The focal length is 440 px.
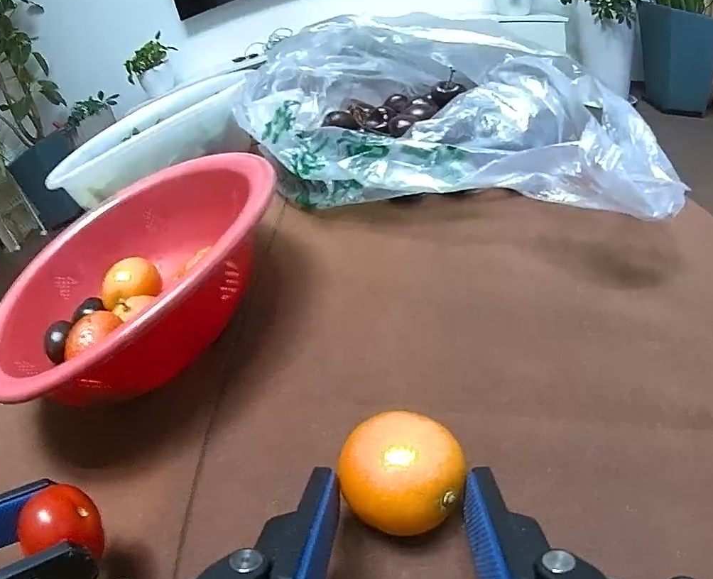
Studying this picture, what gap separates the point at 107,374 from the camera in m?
0.155

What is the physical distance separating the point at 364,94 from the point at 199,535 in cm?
32.3

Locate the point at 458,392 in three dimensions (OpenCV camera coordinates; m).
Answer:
(0.038, 0.038, 0.156)

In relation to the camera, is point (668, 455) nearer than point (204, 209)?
Yes

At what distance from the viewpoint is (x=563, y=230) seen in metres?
0.219

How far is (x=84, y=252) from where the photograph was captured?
0.872 feet

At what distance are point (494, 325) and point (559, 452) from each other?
2.55 inches

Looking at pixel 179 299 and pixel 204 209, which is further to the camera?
pixel 204 209

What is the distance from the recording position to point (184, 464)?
15.9 centimetres

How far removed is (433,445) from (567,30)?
216.5 centimetres

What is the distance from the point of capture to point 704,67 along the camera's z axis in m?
1.318

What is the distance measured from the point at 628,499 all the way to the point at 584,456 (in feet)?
0.071

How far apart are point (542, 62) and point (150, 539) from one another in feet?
1.072

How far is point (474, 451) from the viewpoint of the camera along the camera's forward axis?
0.443ft

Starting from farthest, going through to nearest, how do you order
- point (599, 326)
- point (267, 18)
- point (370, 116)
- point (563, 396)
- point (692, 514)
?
1. point (267, 18)
2. point (370, 116)
3. point (599, 326)
4. point (563, 396)
5. point (692, 514)

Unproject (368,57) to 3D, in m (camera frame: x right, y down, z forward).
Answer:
(0.005, -0.189, 0.315)

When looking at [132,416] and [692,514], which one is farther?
[132,416]

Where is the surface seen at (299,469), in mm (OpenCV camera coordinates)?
(-22, 64, 146)

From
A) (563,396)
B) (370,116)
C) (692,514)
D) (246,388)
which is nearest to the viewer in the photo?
(692,514)

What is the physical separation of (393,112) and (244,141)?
165 mm

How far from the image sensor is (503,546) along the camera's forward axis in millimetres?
75

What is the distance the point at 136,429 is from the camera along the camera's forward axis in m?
0.181

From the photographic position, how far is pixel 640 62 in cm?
158.8
